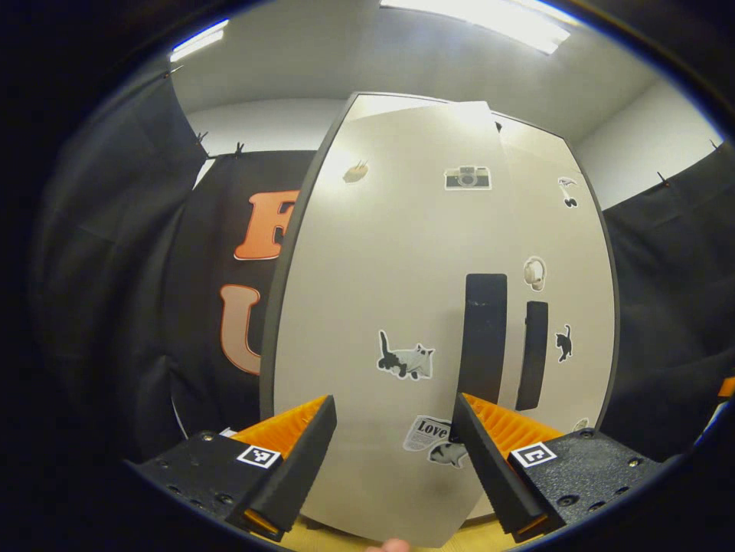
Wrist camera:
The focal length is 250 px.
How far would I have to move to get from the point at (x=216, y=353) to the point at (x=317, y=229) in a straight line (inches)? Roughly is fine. Best guess: 29 inches.
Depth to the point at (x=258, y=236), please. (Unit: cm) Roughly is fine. It's about 77 centimetres away.
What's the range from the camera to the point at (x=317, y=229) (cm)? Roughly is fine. Around 27 centimetres.
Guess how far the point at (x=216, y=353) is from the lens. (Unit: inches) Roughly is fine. About 27 inches.
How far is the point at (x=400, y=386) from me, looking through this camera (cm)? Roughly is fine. 21 centimetres.
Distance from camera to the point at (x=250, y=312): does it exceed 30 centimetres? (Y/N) Y
